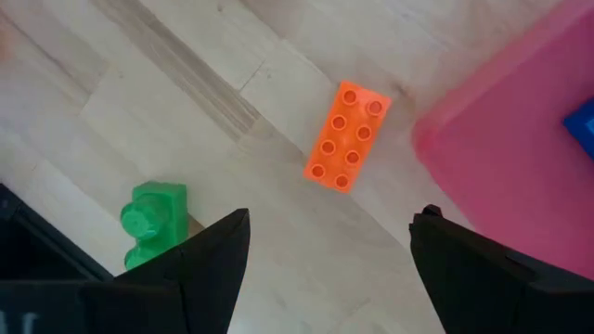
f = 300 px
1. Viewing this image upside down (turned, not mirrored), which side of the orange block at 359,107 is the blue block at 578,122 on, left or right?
left
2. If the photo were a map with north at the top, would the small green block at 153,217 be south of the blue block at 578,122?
yes
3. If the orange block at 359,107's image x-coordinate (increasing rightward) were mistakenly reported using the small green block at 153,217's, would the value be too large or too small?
too small
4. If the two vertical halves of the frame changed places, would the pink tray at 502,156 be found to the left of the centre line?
yes
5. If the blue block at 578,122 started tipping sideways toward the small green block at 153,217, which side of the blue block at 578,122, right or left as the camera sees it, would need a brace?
left
